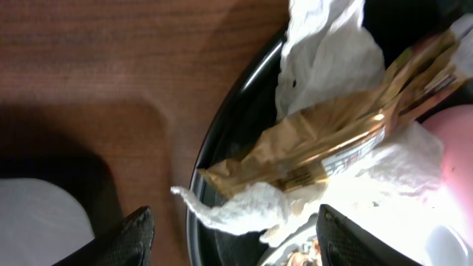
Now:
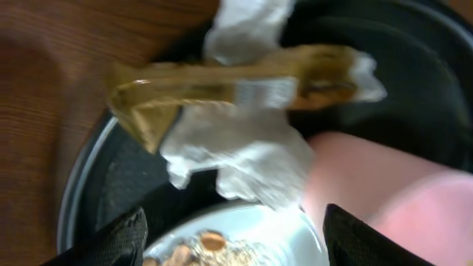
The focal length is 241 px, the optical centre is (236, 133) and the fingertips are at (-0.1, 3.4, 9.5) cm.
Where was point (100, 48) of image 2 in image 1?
[187, 86]
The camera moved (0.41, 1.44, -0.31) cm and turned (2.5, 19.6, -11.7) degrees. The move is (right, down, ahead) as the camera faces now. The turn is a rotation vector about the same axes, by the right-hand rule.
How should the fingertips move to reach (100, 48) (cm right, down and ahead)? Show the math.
In image 1: (187, 86)
Lens distortion: small
Without the rotation = (187, 86) rotated by (-2.5, -19.6, 11.7) degrees = (104, 72)
Parallax in y = 72 - 48 = 24 px
Pixels from centre = 72 - 133 = -61 px
Depth = (focal length * move down - pixels from centre * move ahead) / parallax = (241 * 1.44 - (-61) * (-0.31)) / 24 = (347.04 - 18.91) / 24 = 328.13 / 24 = 13.7 cm
Right of the camera = (x - centre x) * depth / focal length = (100 - 236) * 13.7 / 241 = -7.7 cm
Down from the camera = (y - centre y) * depth / focal length = (48 - 133) * 13.7 / 241 = -4.8 cm
From the fingertips = (right, down, depth) - fingertips = (-7.7, -4.8, 13.7) - (-0.1, 3.4, 9.5) = (-7.6, -8.2, 4.2) cm
Between the fingers? no
